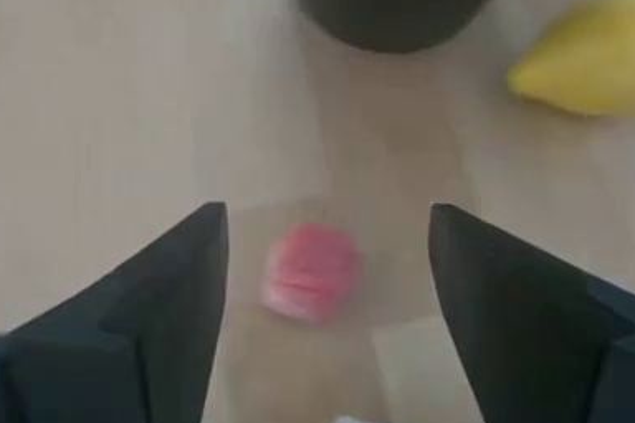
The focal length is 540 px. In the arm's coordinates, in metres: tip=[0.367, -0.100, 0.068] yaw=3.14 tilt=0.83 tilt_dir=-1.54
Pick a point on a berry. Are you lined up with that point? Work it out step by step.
Berry: at (313, 271)
Where the gripper would land if lowered straight down: (310, 306)
Offset right in the image ≈ 0.001 m
Offset up in the image ≈ 0.010 m
Image right, in the arm's axes = (cos(yaw), sin(yaw)) = (cos(3.14), sin(3.14)) = (-1.000, 0.002)
Image up, in the arm's axes = (-sin(yaw), cos(yaw)) = (-0.002, -1.000)
Move = offset right × image right + offset up × image up = 0.001 × (-1.000, 0.002) + 0.010 × (-0.002, -1.000) = (-0.001, -0.010) m
Target = tip + move = (0.367, -0.100) + (-0.001, -0.010) = (0.366, -0.110) m
Distance to move = √((-0.001)² + (-0.010)²) = 0.010 m
Lined up (within 0.02 m)? 0.010 < 0.02, so yes
